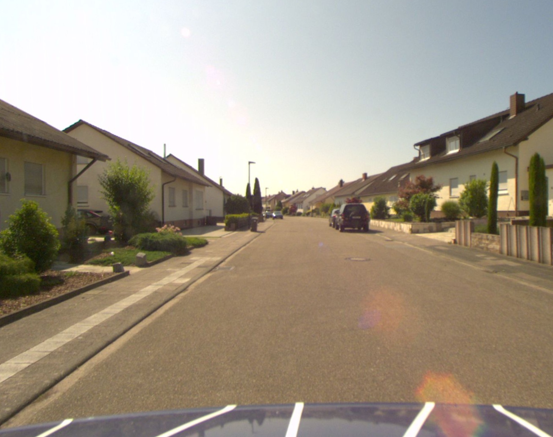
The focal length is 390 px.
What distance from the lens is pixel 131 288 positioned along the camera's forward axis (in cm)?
845

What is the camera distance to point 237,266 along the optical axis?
11.4 meters

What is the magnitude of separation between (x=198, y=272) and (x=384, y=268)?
15.9 ft

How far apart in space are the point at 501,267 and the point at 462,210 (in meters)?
18.4

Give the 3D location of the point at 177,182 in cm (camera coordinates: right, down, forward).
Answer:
(-727, -270, 2951)

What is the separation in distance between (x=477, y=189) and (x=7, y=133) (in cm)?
2114

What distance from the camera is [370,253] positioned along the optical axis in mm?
12855

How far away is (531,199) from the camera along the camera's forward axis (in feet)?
37.4

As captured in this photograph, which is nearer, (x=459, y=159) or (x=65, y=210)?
(x=65, y=210)

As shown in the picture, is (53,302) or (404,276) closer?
(53,302)

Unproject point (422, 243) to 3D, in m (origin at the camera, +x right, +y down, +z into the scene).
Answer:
(6.05, 1.02, 15.49)

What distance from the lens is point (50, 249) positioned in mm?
8087

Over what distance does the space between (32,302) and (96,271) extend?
12.5 ft

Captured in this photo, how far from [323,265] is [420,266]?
2.54m

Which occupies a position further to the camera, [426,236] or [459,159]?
[459,159]

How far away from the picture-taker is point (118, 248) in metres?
14.1

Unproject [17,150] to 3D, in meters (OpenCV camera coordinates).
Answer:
(-8.56, -2.27, 13.38)

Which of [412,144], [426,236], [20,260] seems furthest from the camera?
[412,144]

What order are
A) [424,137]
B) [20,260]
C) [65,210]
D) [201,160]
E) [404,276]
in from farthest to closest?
[201,160], [424,137], [65,210], [404,276], [20,260]

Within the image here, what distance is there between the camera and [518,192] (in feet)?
67.8

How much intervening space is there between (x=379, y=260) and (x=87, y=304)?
7.58 meters

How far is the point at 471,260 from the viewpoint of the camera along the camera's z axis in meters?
10.8

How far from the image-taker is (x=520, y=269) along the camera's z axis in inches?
356
